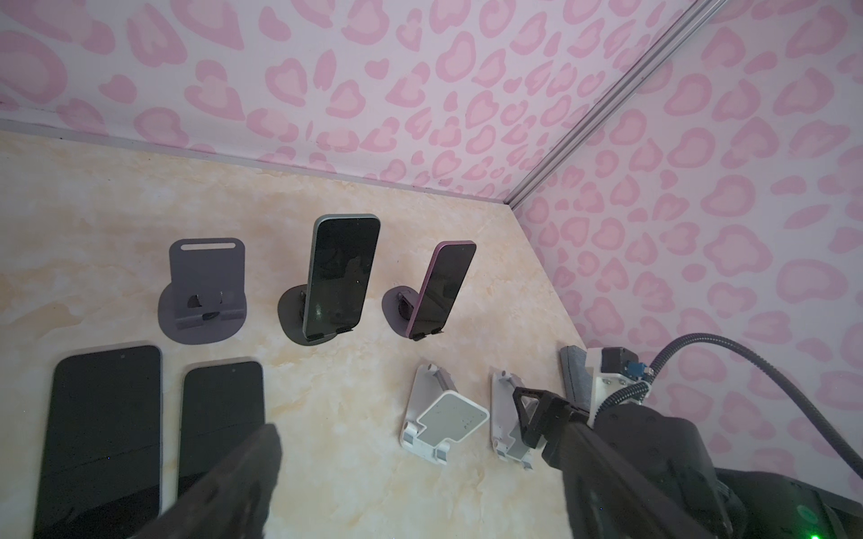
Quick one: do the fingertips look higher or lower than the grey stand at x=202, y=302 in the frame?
lower
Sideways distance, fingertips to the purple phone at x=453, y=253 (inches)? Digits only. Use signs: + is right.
+1.8
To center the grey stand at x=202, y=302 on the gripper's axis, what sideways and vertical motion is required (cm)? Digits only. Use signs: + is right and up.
-21.2, -7.3
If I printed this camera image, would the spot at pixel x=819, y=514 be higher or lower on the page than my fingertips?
lower
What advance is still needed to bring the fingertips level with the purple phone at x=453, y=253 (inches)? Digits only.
11.3
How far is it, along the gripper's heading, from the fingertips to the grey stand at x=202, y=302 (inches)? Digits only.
7.7
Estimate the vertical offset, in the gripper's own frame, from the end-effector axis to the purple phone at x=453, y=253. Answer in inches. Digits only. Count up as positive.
-2.6
